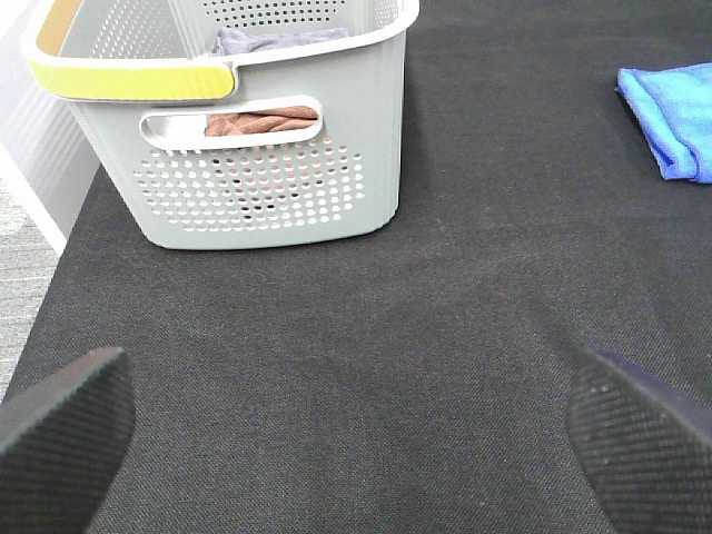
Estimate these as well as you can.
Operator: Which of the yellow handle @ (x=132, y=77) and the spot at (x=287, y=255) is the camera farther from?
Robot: The spot at (x=287, y=255)
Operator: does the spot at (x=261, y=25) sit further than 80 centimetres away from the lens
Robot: No
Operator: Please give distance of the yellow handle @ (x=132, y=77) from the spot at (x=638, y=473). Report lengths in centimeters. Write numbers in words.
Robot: Thirty centimetres
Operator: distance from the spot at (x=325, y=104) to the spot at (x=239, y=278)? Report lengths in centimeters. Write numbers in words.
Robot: Sixteen centimetres
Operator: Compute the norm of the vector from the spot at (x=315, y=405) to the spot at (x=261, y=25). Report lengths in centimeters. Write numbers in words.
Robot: Forty-three centimetres
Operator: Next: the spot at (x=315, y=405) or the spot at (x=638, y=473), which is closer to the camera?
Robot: The spot at (x=638, y=473)
